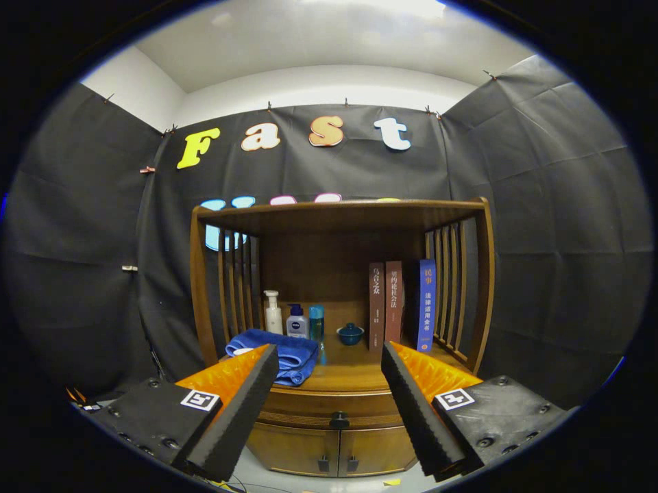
**Question:** Find a small white bottle and give the pixel. Not visible? Then just say 'missing'.
**Answer:** <297, 322>

**Question:** Which one is closer up, pixel <171, 330> or the wooden cabinet at <339, 301>? Not visible? Then just say 'missing'.
**Answer:** wooden cabinet at <339, 301>

**Question:** Where in the image do you see the small teal lidded pot, and how far from the camera (in cm)? Not visible? Then just say 'missing'.
**Answer:** <350, 334>, 54.5 centimeters

**Question:** Point to a folded blue towel, then give the depth in cm. Not visible? Then just say 'missing'.
**Answer:** <284, 356>, 37.8 centimeters

